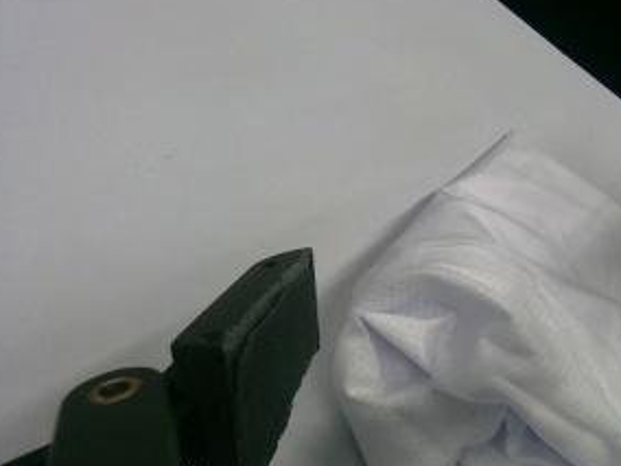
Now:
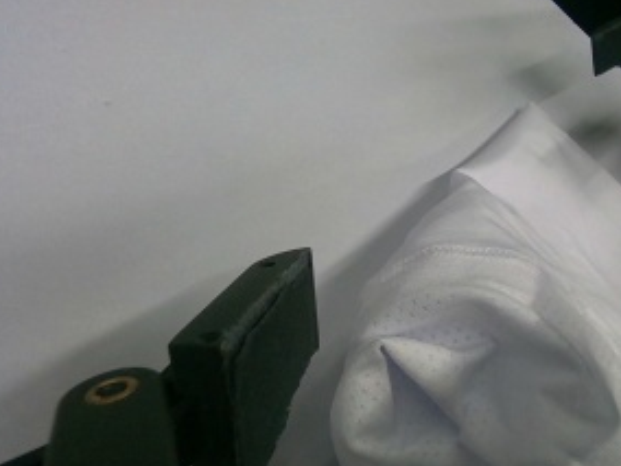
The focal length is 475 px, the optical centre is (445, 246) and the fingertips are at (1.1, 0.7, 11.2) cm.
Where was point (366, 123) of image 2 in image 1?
[366, 155]
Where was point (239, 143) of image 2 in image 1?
[263, 180]
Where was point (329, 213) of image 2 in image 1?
[333, 230]
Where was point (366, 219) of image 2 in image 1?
[364, 234]
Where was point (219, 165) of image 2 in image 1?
[248, 198]
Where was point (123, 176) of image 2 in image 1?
[178, 211]
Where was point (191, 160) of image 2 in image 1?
[227, 196]
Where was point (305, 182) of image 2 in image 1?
[313, 207]
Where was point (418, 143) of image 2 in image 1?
[412, 168]
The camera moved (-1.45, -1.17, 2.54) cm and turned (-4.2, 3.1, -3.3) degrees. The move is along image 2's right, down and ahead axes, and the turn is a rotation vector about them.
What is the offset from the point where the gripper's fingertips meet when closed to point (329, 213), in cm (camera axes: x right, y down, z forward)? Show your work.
Match in image 1: (333, 230)
Lens distortion: small
Without the rotation = (333, 230) rotated by (4.2, -3.1, 3.3) degrees = (307, 187)
Shift in y = 187 - 213 = -26 px
Pixels from centre = 187 - 246 = -59 px
Depth = (focal length · move down - pixels from centre · move ahead) / shift = (475 · (-1.17) - (-59) · 2.54) / (-26) = (-555.75 - (-149.86)) / (-26) = -405.89 / (-26) = 15.6 cm
Right of the camera = (x - centre x) · depth / focal length = (329 - 445) · 15.6 / 475 = -3.8 cm
Down from the camera = (y - centre y) · depth / focal length = (213 - 246) · 15.6 / 475 = -1.1 cm
From the fingertips = (right, down, depth) - fingertips = (-3.8, -1.1, 15.6) - (1.1, 0.7, 11.2) = (-4.9, -1.8, 4.4) cm
Is that point where the fingertips would close? no
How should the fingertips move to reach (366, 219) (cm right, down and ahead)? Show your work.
Match in image 1: (364, 234)
Lens distortion: small
Without the rotation = (364, 234) rotated by (4.2, -3.1, 3.3) degrees = (339, 193)
Shift in x = 339 - 366 = -27 px
Pixels from centre = 339 - 445 = -106 px
Depth = (focal length · move right - pixels from centre · move ahead) / shift = (475 · (-1.45) - (-106) · 2.54) / (-27) = (-688.75 - (-269.24)) / (-27) = -419.51 / (-27) = 15.5 cm
Right of the camera = (x - centre x) · depth / focal length = (366 - 445) · 15.5 / 475 = -2.6 cm
Down from the camera = (y - centre y) · depth / focal length = (219 - 246) · 15.5 / 475 = -0.9 cm
From the fingertips = (right, down, depth) - fingertips = (-2.6, -0.9, 15.5) - (1.1, 0.7, 11.2) = (-3.7, -1.6, 4.3) cm
Is that point where the fingertips would close? no
